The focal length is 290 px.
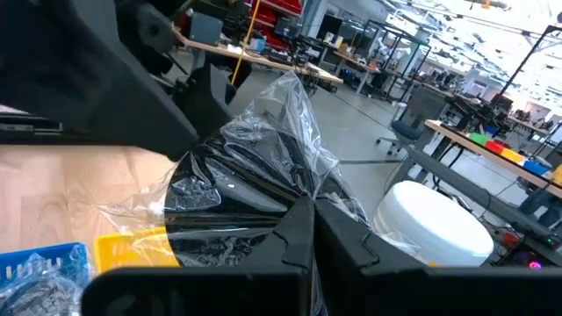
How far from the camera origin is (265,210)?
0.11m

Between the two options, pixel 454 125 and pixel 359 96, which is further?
pixel 359 96

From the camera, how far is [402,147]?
3971 millimetres

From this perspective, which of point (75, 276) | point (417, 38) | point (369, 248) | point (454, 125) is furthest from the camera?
point (417, 38)

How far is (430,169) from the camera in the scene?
8.308 feet

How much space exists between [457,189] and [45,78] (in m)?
2.76

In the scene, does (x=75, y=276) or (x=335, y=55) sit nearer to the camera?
(x=75, y=276)

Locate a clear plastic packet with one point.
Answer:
(237, 197)

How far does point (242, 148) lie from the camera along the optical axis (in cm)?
11.4

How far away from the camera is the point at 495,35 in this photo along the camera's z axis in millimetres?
4516

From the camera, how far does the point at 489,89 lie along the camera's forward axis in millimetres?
4630

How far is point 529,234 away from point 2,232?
8.929 feet

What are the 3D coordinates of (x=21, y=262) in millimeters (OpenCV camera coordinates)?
(-239, 95, 258)

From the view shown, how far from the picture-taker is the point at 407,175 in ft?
8.96

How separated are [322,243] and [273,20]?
17.191 feet

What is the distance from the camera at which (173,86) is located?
17.9 centimetres

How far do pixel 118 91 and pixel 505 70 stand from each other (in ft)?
19.40

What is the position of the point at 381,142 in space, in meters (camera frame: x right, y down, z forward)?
(1.482, -0.237, 4.231)
